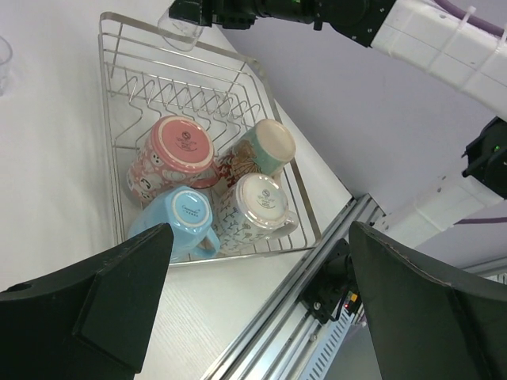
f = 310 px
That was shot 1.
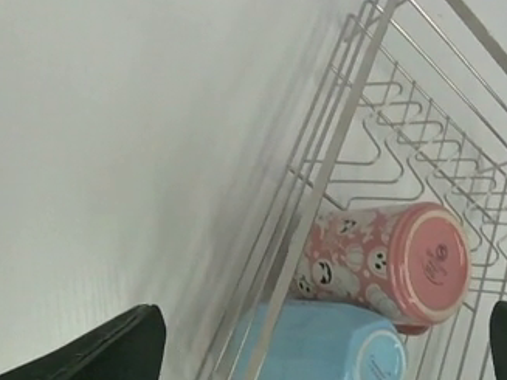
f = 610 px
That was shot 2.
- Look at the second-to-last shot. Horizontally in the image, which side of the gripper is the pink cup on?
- left
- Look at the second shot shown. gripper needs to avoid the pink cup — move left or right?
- left
